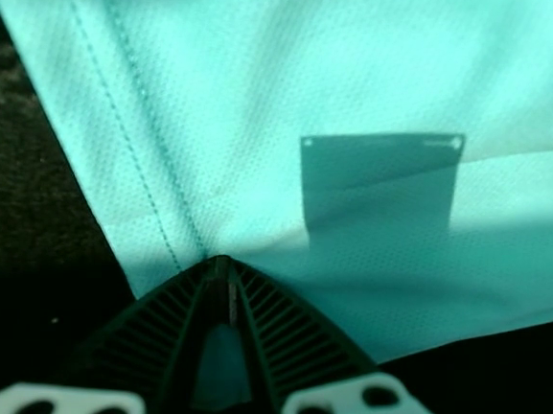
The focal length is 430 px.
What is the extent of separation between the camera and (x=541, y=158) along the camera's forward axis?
131 mm

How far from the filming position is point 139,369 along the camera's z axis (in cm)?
8.4

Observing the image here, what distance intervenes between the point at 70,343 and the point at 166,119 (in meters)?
0.076

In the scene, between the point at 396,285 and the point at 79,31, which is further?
the point at 396,285

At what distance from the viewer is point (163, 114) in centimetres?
10.9

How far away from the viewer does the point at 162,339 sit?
9.2 cm

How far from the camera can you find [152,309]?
0.101 m

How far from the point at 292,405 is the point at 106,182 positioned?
71 millimetres

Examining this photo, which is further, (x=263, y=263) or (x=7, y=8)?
(x=263, y=263)

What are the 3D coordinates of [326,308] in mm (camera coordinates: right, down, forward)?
(15, 31, 136)

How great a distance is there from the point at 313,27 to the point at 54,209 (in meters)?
0.082

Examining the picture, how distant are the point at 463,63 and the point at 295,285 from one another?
3.01 inches

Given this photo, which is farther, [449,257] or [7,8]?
[449,257]

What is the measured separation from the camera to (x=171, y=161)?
113mm

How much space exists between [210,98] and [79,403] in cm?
7.3

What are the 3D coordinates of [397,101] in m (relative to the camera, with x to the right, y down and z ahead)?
(0.032, -0.028, 0.118)

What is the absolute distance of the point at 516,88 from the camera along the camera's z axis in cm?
12.1

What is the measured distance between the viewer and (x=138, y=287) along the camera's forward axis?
0.123 meters

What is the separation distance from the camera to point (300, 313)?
10.2cm

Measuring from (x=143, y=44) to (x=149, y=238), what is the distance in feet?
0.163

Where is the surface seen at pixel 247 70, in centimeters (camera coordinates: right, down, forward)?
(-0.7, -3.4, 10.8)
